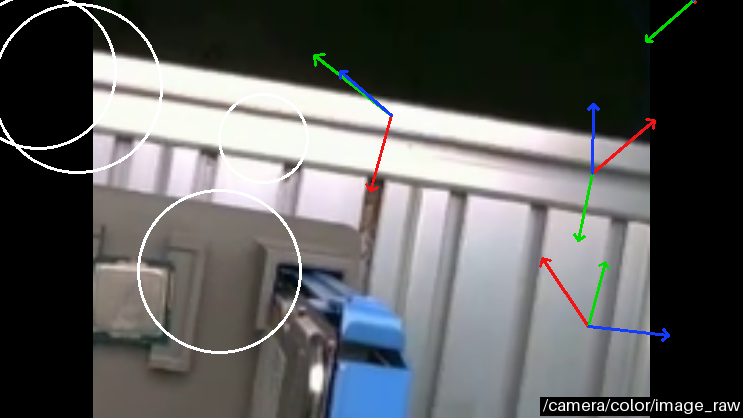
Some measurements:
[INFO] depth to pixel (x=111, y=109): 35.1 centimeters
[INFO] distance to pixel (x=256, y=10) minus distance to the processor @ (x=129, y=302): 84.9 centimeters
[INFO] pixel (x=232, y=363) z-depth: 35.6 centimeters
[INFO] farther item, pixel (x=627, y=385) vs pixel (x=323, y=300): pixel (x=627, y=385)
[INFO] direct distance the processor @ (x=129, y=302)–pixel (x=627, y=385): 24.1 centimeters
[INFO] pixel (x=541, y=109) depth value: 129.2 centimeters
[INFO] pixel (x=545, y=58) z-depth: 129.0 centimeters
